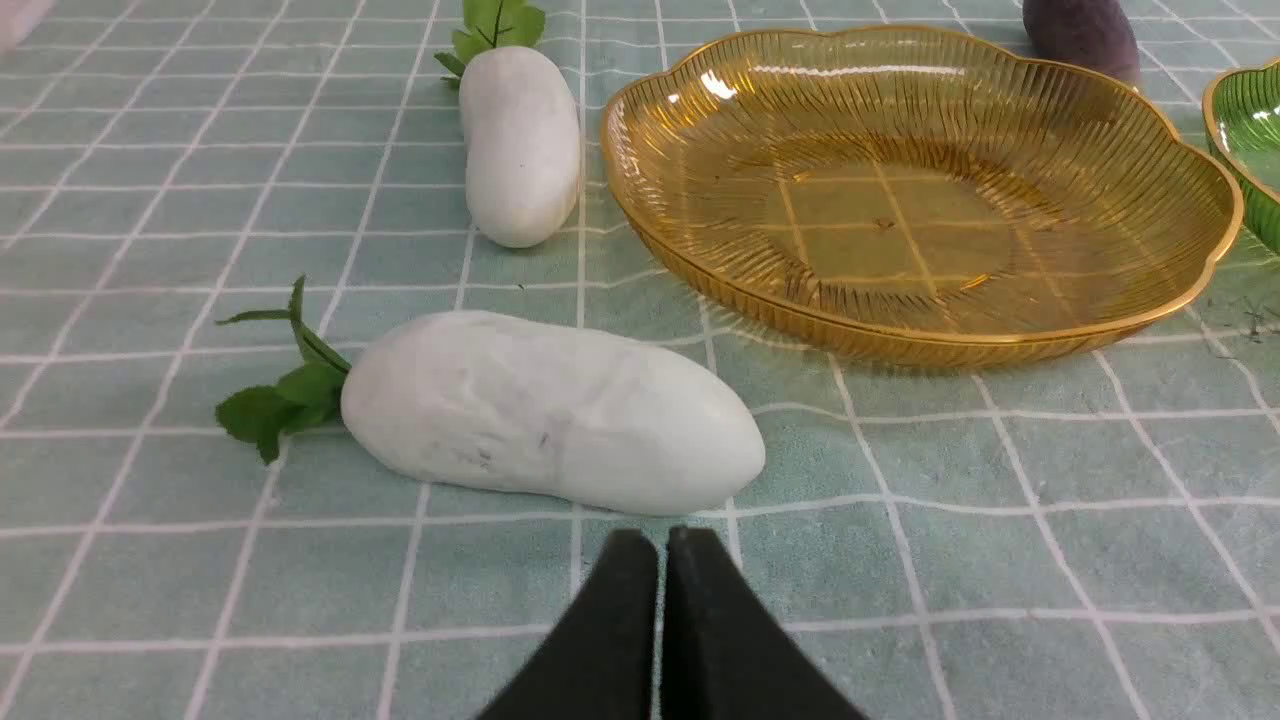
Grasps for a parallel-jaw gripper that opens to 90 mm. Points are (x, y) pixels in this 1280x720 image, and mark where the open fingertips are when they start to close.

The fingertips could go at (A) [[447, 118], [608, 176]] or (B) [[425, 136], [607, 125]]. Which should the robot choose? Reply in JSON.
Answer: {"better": "B", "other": "blocked"}

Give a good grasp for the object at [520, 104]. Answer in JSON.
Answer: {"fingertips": [[444, 136], [592, 129]]}

